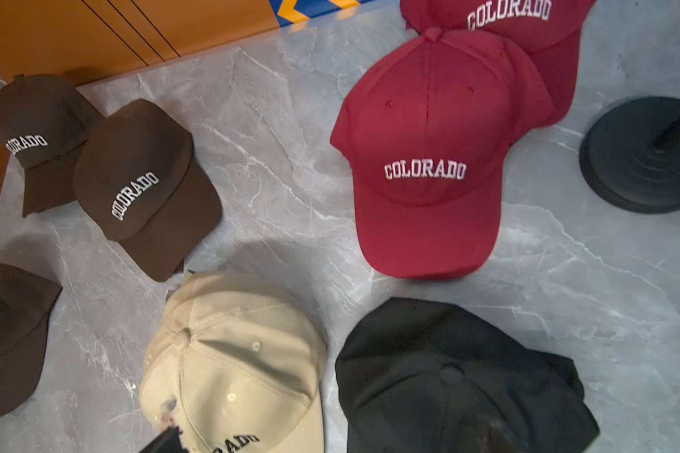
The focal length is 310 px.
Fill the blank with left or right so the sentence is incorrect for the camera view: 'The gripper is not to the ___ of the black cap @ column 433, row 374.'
left

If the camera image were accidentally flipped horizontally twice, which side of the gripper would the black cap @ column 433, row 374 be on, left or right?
right

